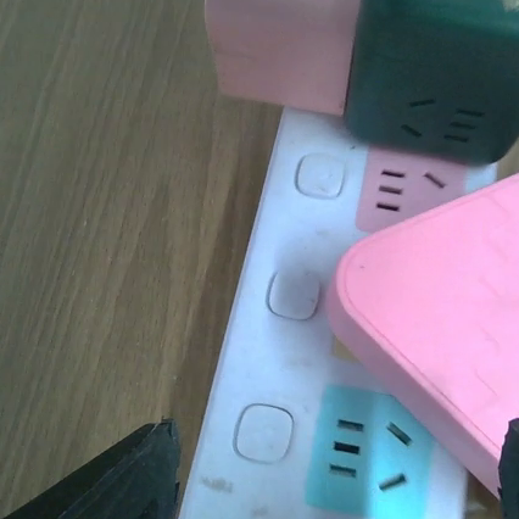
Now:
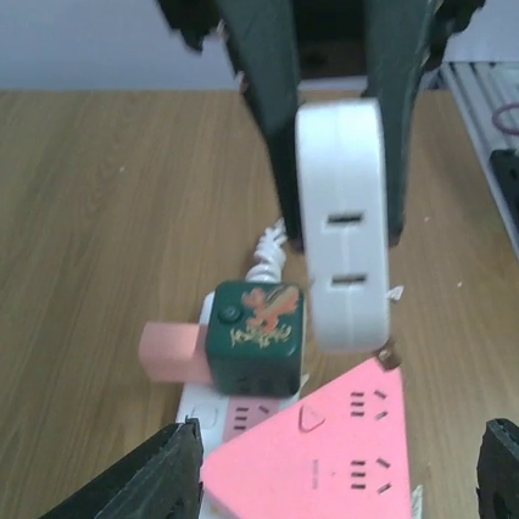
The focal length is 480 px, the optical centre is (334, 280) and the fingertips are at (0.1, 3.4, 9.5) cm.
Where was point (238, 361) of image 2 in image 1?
[433, 46]
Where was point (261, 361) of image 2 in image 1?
[493, 48]
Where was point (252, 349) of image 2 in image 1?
[485, 10]
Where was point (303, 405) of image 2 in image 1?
out of view
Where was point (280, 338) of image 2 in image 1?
out of view
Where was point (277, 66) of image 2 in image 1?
out of view
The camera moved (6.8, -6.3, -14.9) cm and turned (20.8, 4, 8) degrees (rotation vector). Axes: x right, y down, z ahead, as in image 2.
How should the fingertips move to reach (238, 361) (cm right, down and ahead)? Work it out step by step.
Same point in image 1: (433, 46)
Lens distortion: small
Without the rotation = (433, 46) rotated by (-20.8, -4, -8) degrees = (372, 229)
Disparity in x = 372 - 238 = 134 px
Pixels from centre = 372 - 334 = 38 px
Depth = (focal length * move right - pixels from centre * move ahead) / disparity = (480 * 6.8 - 38 * (-14.9)) / 134 = (3264 - (-566.2)) / 134 = 3830.2 / 134 = 28.6 cm
Right of the camera = (x - centre x) * depth / focal length = (238 - 334) * 28.6 / 480 = -5.7 cm
Down from the camera = (y - centre y) * depth / focal length = (361 - 280) * 28.6 / 480 = 4.8 cm
From the fingertips = (right, down, depth) - fingertips = (-5.7, 4.8, 28.6) - (0.1, 3.4, 9.5) = (-5.8, 1.4, 19.1) cm
Between the fingers? no
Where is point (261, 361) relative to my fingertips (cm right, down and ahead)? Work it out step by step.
Same point in image 1: (493, 48)
Lens distortion: small
Without the rotation = (493, 48) rotated by (-20.8, -4, -8) degrees = (424, 225)
Disparity in x = 424 - 261 = 163 px
Pixels from centre = 424 - 334 = 90 px
Depth = (focal length * move right - pixels from centre * move ahead) / disparity = (480 * 6.8 - 90 * (-14.9)) / 163 = (3264 - (-1341)) / 163 = 4605 / 163 = 28.3 cm
Right of the camera = (x - centre x) * depth / focal length = (261 - 334) * 28.3 / 480 = -4.3 cm
Down from the camera = (y - centre y) * depth / focal length = (361 - 280) * 28.3 / 480 = 4.8 cm
From the fingertips = (right, down, depth) - fingertips = (-4.3, 4.8, 28.3) - (0.1, 3.4, 9.5) = (-4.4, 1.4, 18.8) cm
Between the fingers? no
